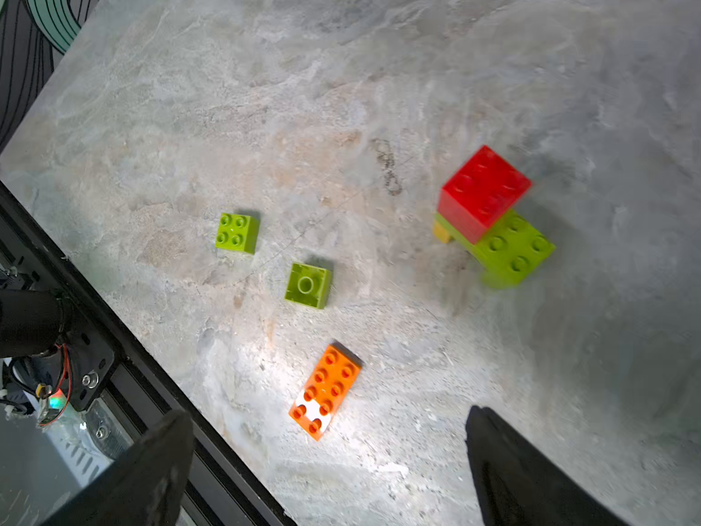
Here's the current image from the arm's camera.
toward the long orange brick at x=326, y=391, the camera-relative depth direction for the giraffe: farther
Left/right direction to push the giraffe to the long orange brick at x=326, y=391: left.
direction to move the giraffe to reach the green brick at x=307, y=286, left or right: left
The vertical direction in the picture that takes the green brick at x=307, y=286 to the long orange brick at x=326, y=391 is down.
